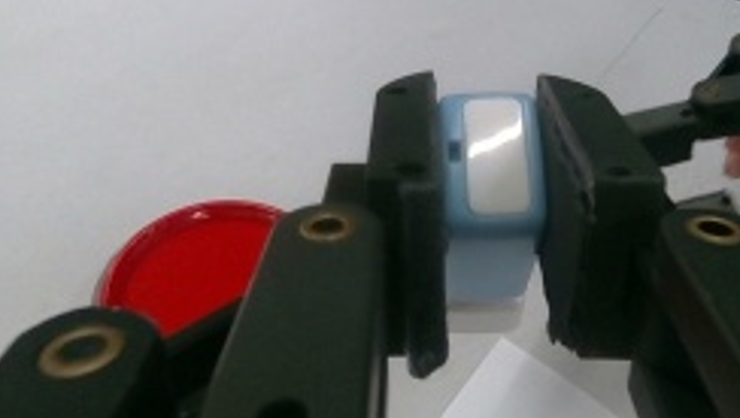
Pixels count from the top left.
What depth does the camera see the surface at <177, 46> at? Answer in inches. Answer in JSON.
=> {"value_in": 12.5}
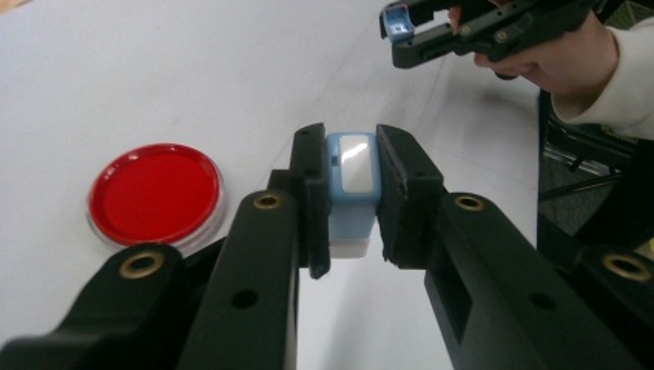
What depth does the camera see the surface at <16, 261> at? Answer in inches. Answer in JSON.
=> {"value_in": 7.3}
